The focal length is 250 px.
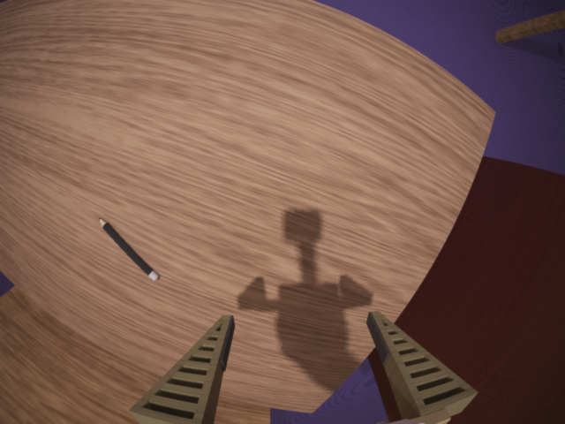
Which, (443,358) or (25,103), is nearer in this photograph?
(25,103)

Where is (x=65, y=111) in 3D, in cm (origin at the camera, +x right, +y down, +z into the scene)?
(-24.4, -11.3, 18.4)

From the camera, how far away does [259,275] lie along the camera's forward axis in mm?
241

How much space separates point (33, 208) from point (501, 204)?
0.737 meters

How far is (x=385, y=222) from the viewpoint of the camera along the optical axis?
225 mm

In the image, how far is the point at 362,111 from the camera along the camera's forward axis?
19.4cm

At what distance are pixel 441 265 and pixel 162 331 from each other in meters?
0.511

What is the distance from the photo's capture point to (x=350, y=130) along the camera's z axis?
0.654 ft

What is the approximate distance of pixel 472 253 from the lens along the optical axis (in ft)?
1.158

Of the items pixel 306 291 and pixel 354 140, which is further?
pixel 306 291

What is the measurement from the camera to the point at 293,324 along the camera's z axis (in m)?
0.262

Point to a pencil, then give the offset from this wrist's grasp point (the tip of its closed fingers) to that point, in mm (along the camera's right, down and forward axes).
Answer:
(129, 250), offset (-174, -16, 106)

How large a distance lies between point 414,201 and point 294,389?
0.314 metres

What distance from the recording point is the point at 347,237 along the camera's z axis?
0.229 metres

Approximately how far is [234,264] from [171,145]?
0.423ft

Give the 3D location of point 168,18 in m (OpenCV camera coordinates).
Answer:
(-0.107, -0.182, 0.163)

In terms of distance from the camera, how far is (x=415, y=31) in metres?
0.835
